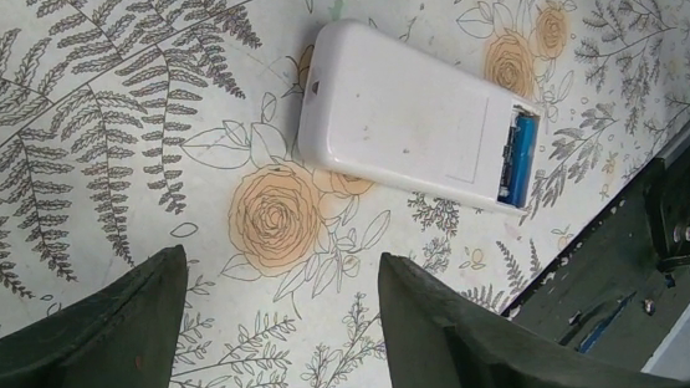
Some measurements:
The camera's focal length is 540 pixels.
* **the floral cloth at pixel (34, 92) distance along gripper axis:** 38 millimetres
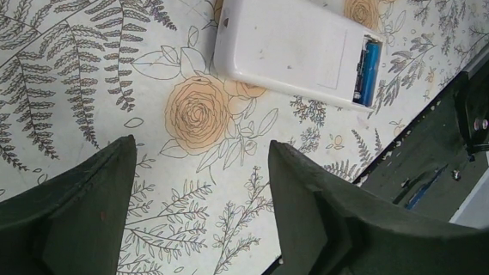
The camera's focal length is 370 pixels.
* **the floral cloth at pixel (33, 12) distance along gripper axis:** 41 millimetres
